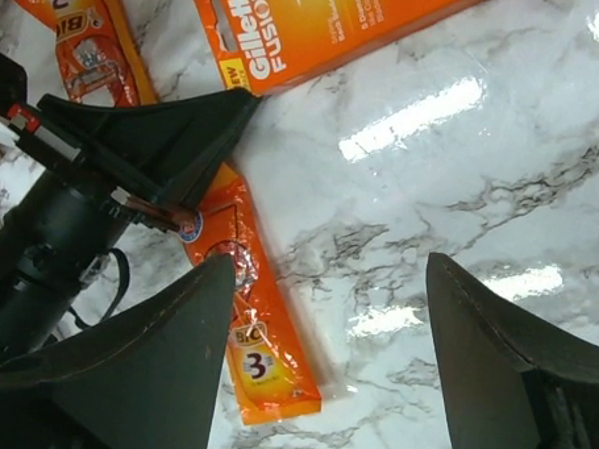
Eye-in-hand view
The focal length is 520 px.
- How far are the point at <148, 179> and the point at <364, 393> from each other, in cm? Roughly is fine. Write numbers in words.
- Nineteen centimetres.
- Estimate, in the real 3D scene, the distance from the point at <510, 440> to the point at <9, 87>. Measure in cm. Roughly is fine. Write numbers in words.
- Thirty-five centimetres.
- What's the range from the camera to the point at <148, 179>, in cm? Roughly is fine. Write numbers in words.
- Twenty-nine centimetres.
- ok so the point at <9, 87> and the point at <460, 394>, which one is further away from the camera in this shot
- The point at <9, 87>.
- Could you figure out which of the point at <364, 393> and the point at <510, 440> is farther away?
- The point at <364, 393>.
